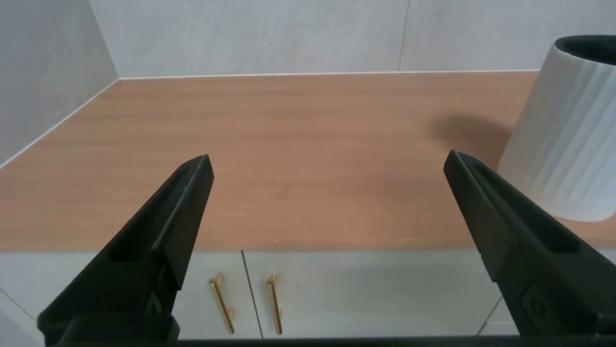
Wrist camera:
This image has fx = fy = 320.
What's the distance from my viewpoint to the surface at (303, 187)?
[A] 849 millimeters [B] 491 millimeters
[B]
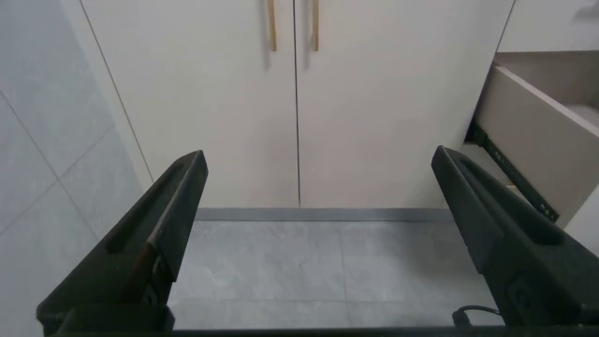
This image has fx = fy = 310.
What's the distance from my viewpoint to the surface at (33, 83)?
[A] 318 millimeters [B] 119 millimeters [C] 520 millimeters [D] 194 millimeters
[C]
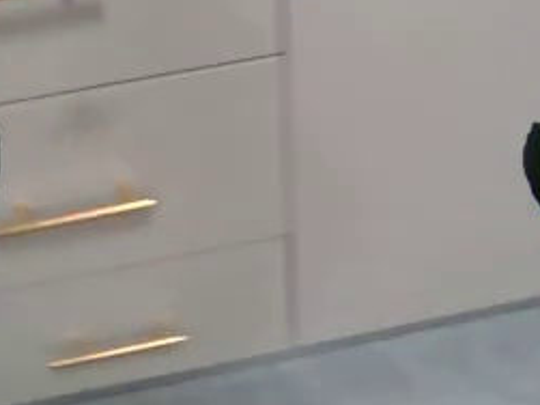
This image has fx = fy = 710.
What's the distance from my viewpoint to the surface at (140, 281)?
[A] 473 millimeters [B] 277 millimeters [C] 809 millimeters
[C]
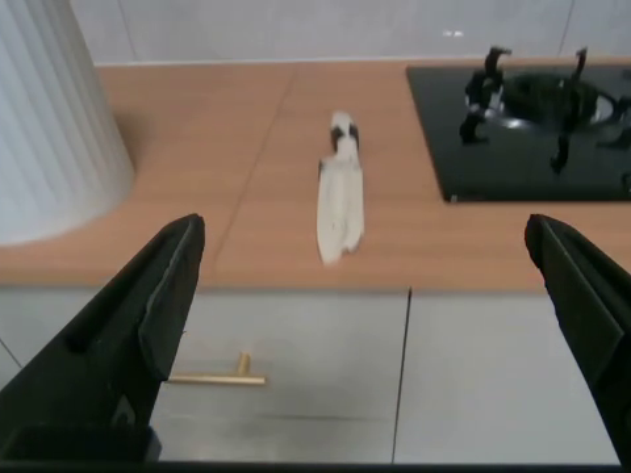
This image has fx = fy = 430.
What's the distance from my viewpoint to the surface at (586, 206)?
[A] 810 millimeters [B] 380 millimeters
[B]
